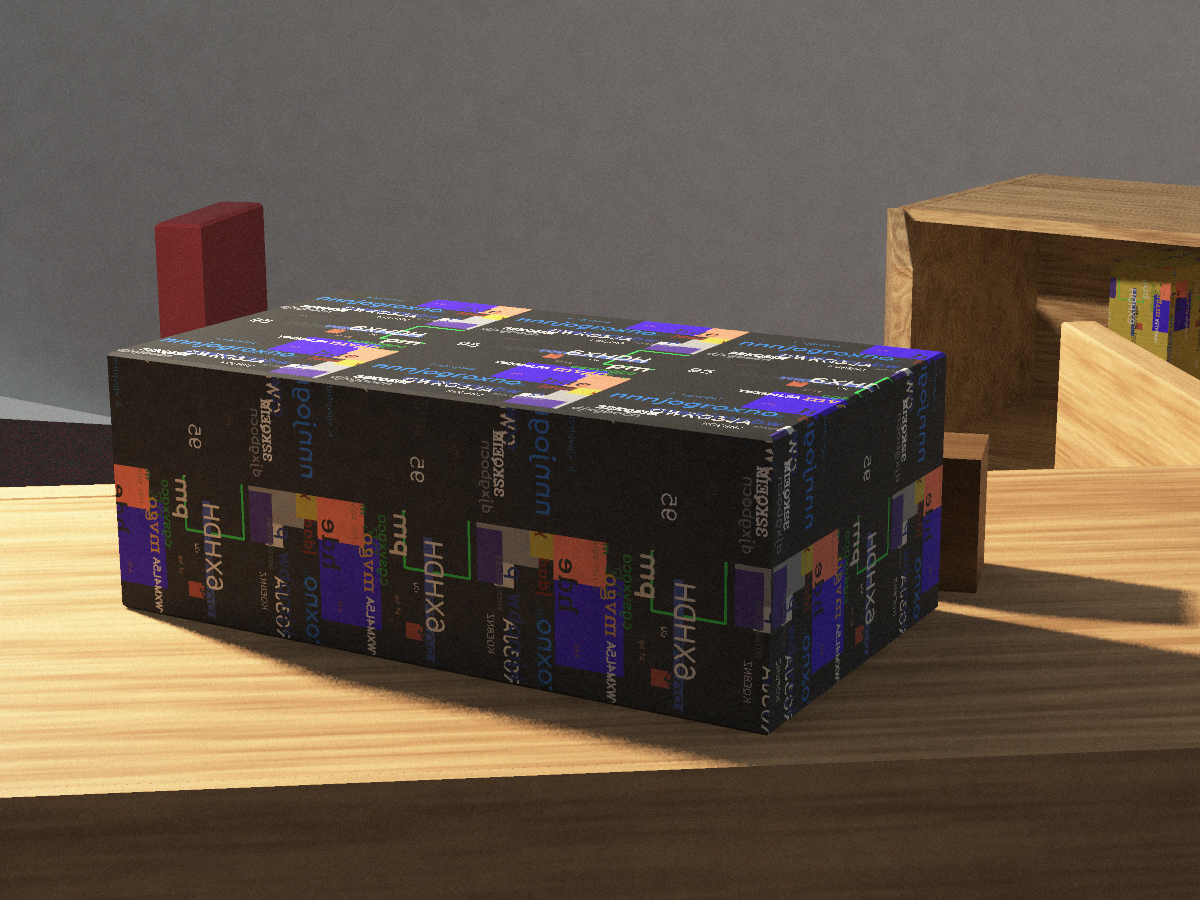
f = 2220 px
Need the box near (537, 496)'s length. Measure in cm.
19.3
